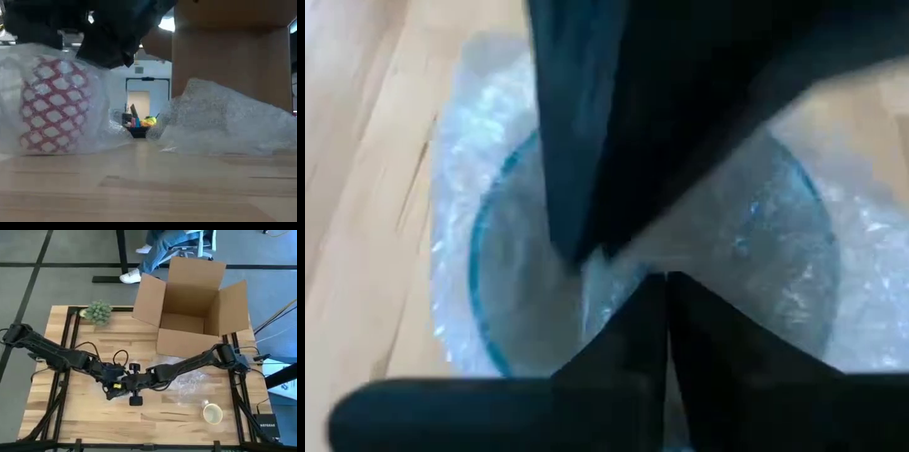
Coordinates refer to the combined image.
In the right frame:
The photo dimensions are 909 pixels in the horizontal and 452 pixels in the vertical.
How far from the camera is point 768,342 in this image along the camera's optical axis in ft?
0.222

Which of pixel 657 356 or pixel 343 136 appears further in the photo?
pixel 343 136

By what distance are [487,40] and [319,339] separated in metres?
0.174

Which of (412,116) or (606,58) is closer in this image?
(606,58)

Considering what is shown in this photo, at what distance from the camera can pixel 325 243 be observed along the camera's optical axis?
0.195 m

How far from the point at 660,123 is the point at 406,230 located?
0.161 m

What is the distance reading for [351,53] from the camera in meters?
0.234

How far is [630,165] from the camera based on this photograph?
8.5 cm

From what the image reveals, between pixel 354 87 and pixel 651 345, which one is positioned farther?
pixel 354 87

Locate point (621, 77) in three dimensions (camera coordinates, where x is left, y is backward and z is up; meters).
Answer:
(-0.002, -0.066, 0.024)

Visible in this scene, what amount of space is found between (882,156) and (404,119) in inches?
10.14

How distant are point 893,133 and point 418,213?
0.257 meters

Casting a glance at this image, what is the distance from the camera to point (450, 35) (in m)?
0.240

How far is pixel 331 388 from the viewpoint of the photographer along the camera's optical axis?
0.173 m

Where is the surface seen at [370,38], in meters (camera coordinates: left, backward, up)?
(0.134, -0.238, 0.106)

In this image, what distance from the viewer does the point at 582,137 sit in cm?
7.9

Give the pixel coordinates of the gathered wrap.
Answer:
[612,282]

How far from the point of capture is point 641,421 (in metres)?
0.035
